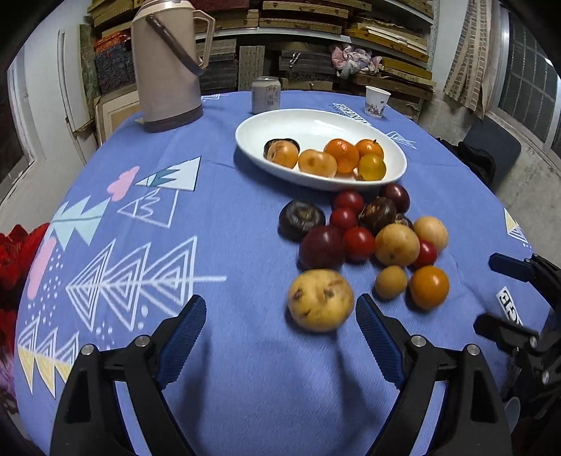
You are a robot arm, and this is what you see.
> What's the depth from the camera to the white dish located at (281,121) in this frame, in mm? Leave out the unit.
354
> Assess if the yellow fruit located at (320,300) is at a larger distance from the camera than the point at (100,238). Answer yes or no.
No
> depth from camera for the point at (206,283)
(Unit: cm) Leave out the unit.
17.0
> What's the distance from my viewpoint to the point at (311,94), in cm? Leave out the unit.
59.5
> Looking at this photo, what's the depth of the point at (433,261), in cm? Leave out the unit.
17.0
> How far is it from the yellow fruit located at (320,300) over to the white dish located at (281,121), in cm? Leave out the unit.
34.0
